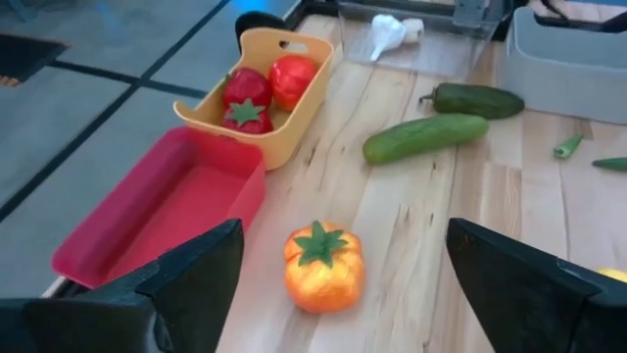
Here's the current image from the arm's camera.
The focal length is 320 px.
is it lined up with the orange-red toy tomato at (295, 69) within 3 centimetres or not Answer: No
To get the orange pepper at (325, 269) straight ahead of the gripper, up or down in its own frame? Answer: For pointing at the orange pepper at (325, 269), the required vertical shift in the tool frame is down.
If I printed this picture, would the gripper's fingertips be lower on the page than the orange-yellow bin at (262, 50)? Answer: Yes.
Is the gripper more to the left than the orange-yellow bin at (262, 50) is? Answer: No
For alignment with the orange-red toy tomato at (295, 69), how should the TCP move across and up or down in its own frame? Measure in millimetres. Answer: Go 40 millimetres to the left and 50 millimetres up.
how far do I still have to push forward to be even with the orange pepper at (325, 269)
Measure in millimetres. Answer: 121 millimetres more.
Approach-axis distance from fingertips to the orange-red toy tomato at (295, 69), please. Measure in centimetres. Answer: Close to 36 centimetres.
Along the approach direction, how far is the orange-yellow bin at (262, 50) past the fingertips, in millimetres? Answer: Still 417 millimetres.
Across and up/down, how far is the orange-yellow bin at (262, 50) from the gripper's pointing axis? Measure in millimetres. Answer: The alignment correction needed for the orange-yellow bin at (262, 50) in gripper coordinates is 94 millimetres to the left and 76 millimetres up.
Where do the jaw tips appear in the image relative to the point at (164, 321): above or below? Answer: The jaw tips appear above the point at (164, 321) in the image.
